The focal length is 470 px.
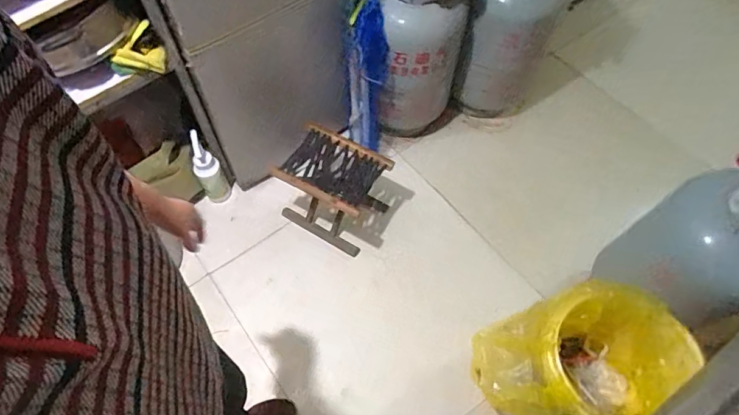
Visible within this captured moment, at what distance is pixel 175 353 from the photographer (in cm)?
32.0

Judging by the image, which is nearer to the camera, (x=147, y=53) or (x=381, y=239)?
(x=147, y=53)

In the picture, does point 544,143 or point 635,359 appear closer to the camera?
point 635,359

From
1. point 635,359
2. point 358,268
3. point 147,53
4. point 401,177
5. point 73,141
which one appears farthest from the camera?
point 401,177

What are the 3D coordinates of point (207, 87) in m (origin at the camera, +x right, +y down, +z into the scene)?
(-0.435, -0.322, 1.227)

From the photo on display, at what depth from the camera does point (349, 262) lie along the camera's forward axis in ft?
4.969

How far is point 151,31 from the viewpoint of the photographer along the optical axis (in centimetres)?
104.4

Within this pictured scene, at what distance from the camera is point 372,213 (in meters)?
1.574

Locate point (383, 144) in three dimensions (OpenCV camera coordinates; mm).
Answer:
(46, -225, 1712)

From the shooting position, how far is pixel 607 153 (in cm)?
175.1

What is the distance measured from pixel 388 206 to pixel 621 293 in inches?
28.62

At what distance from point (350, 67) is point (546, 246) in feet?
2.972

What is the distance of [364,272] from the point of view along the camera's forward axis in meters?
1.508

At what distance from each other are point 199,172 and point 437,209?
819mm

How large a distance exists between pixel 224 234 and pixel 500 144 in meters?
1.055

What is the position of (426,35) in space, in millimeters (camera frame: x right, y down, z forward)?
(157, -490, 1392)

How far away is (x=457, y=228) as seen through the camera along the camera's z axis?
1644mm

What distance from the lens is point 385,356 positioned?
143.2 cm

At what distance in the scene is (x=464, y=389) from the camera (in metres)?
1.355

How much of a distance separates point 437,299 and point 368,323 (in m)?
0.228

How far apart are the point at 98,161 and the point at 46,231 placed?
7.9 cm

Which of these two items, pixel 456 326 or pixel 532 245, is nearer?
pixel 456 326

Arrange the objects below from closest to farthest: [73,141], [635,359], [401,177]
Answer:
[73,141] → [635,359] → [401,177]
